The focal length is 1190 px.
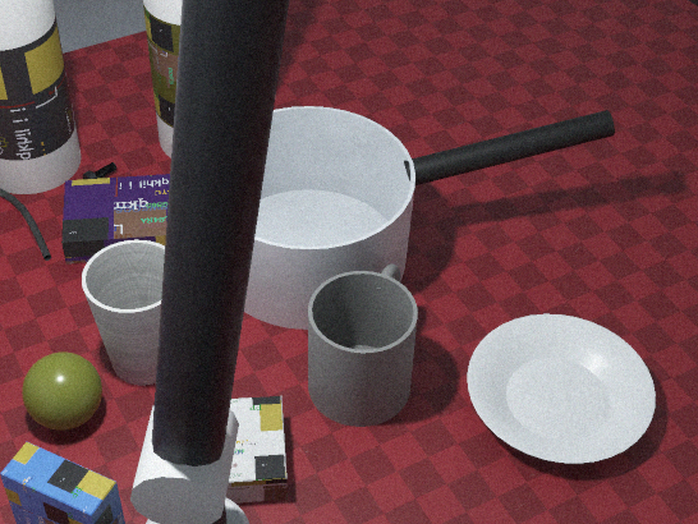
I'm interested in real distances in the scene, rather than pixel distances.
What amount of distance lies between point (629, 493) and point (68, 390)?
16.14 inches

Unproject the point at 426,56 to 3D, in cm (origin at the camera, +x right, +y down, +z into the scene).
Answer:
(7.9, -21.1, 121.9)

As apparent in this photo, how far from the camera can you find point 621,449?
0.861 metres

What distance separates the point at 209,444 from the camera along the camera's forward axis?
0.683m

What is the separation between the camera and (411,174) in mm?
956

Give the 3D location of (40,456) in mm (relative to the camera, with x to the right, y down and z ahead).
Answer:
(-200, 126, 776)

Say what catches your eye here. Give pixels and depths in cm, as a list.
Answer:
- ball [62, 391]: 85.0 cm
- box [67, 509]: 75.8 cm
- mug [362, 325]: 92.8 cm
- cup [128, 288]: 91.5 cm

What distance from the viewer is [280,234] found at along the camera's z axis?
1030 mm

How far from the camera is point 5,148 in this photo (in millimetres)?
1025

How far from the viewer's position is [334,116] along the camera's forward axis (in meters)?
1.009

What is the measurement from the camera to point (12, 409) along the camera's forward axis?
35.43 inches

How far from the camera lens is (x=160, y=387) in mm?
656
